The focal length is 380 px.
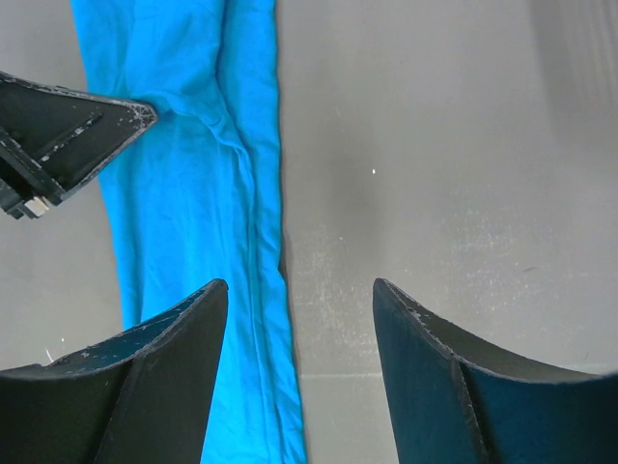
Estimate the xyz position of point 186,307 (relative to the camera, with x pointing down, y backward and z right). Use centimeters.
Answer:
(2.1, -10.8, -3.5)

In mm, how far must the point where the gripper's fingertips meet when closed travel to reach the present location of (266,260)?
131

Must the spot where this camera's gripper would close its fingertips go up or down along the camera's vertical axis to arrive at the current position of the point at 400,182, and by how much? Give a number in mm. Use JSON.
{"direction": "up", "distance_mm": 56}

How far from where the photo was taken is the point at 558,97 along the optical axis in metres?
0.231

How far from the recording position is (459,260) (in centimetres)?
25.4

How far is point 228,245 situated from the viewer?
0.892 feet

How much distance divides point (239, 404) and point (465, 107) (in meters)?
0.269

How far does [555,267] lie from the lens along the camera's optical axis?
0.239 meters

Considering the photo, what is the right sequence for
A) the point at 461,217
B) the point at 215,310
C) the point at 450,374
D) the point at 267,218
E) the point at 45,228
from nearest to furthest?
the point at 450,374, the point at 215,310, the point at 461,217, the point at 267,218, the point at 45,228

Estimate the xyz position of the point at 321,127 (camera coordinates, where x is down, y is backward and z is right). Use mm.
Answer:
(-77, -270, 9)

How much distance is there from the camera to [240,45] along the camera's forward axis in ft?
0.866

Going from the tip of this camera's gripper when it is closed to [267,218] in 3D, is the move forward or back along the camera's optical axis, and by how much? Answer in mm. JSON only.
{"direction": "forward", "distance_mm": 128}

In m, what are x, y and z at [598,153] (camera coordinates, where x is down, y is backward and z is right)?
(-0.050, -0.228, 0.176)

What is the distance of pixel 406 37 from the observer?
250 mm

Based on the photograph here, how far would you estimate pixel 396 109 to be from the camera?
25.6cm

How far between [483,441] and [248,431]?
271 millimetres

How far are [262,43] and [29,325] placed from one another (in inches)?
13.24

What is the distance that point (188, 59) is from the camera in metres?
0.251

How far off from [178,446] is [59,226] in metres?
0.321

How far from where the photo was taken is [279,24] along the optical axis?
0.889 feet

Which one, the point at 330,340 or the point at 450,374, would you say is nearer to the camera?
the point at 450,374

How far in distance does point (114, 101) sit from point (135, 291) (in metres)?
0.148

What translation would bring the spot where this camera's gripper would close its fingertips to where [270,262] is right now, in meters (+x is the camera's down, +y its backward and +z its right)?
(0.000, -0.128, -0.024)

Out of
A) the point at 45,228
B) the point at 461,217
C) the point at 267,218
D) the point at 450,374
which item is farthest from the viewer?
the point at 45,228

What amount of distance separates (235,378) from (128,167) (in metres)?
0.183

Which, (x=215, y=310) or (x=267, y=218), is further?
(x=267, y=218)

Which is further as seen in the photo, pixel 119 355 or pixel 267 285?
pixel 267 285
